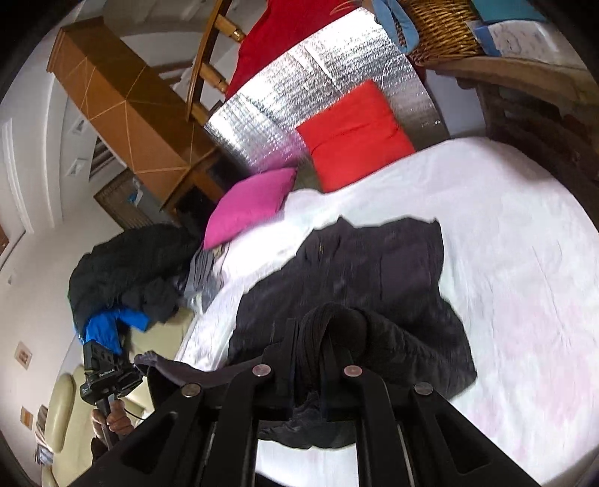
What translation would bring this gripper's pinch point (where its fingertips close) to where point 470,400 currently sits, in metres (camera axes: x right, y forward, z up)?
(0.196, 0.053, -0.126)

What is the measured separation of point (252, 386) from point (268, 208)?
0.743 metres

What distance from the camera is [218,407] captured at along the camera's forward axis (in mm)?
62

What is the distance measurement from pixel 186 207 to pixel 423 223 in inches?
46.31

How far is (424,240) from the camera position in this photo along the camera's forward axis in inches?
13.37

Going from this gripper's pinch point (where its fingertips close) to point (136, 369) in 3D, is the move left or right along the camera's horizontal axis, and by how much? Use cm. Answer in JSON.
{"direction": "left", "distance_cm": 33.3}

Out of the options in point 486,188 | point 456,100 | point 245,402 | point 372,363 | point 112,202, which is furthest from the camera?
point 112,202

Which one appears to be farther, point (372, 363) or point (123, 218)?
point (123, 218)

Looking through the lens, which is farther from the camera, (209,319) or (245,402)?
(209,319)

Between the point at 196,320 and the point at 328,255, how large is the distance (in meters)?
0.662

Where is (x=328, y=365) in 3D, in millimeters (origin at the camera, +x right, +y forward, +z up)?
(9, 83, -39)

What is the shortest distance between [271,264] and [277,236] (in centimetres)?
10.9

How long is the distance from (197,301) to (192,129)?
922 millimetres

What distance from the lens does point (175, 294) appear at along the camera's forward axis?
33.55 inches

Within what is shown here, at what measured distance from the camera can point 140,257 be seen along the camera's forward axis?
801 millimetres

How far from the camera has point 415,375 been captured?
13.0cm

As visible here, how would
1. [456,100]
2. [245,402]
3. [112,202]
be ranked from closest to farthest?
[245,402], [456,100], [112,202]

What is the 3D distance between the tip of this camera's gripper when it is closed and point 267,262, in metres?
0.657

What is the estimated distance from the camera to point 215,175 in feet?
3.551

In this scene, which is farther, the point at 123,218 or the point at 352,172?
the point at 123,218

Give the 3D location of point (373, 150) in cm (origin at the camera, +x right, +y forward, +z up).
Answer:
(25.1, 73.7, 40.9)

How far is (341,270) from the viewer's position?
0.463 meters

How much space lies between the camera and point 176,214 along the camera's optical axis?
1160mm

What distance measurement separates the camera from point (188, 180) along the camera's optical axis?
1025 millimetres

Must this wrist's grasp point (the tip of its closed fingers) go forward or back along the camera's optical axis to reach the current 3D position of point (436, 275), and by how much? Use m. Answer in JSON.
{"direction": "forward", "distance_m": 0.162}

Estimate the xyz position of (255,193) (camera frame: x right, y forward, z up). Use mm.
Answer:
(-186, 833, 265)

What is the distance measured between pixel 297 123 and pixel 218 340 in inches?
37.58
